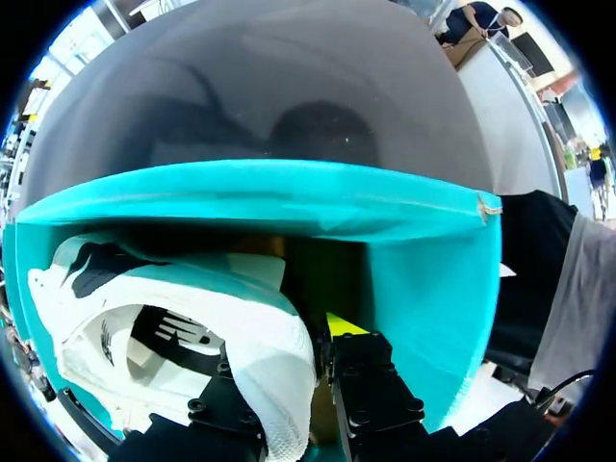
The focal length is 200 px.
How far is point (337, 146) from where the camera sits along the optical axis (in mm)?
187

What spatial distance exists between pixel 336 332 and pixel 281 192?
0.254ft

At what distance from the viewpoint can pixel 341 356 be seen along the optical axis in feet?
0.24

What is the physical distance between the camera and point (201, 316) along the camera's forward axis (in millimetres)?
66

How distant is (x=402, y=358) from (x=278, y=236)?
0.13 m

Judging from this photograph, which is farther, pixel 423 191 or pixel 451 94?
pixel 451 94

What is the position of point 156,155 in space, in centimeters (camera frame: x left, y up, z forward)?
(17.2, 9.2, 17.3)

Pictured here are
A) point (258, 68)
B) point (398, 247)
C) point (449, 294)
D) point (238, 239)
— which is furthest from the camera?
point (258, 68)

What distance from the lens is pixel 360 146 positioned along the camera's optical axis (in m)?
0.19

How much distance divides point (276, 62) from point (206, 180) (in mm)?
255

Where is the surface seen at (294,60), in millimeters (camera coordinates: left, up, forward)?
(16, 225, 189)

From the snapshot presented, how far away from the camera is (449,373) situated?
0.05 m

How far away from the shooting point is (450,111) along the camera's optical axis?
0.20 m

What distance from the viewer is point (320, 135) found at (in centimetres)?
18.6

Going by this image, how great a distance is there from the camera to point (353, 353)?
0.07 meters

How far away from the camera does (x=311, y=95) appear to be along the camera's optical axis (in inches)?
7.39

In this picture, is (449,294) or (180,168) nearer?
(180,168)

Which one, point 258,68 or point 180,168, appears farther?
point 258,68

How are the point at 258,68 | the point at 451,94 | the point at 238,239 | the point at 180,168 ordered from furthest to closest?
the point at 451,94 > the point at 258,68 > the point at 238,239 > the point at 180,168

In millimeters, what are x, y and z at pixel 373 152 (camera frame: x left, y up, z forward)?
(-69, 86, 190)

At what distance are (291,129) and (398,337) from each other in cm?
19.9

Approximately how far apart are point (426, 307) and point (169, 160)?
0.831 feet

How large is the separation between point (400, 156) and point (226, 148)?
0.598 feet
